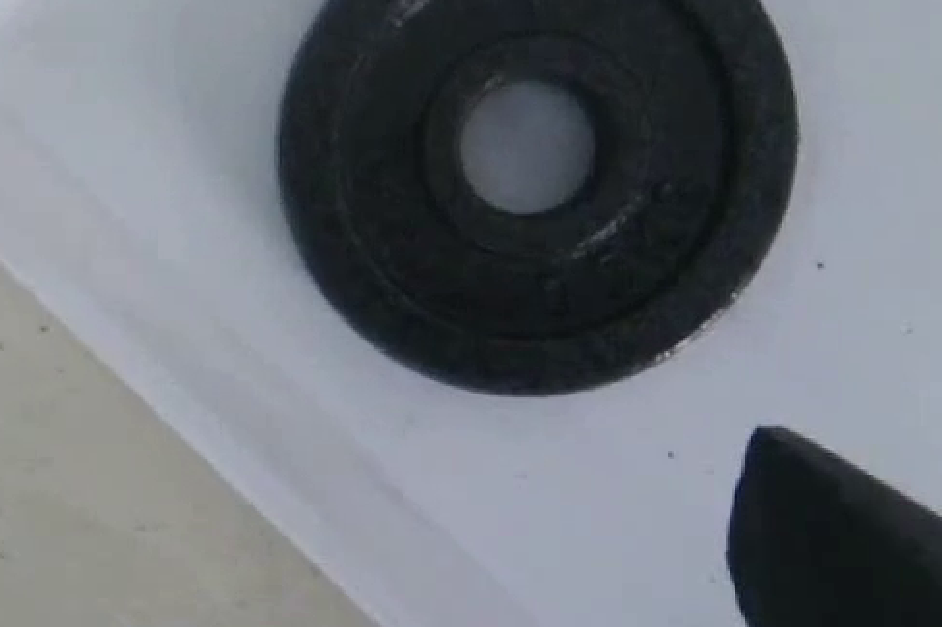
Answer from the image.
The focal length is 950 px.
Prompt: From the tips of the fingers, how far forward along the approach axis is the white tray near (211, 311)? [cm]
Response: 7.2 cm

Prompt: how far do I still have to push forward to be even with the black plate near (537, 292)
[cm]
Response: 5.7 cm

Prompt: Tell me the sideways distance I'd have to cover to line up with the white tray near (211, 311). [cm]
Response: left by 2.6 cm

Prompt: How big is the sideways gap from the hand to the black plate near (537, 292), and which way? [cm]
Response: right by 3.5 cm

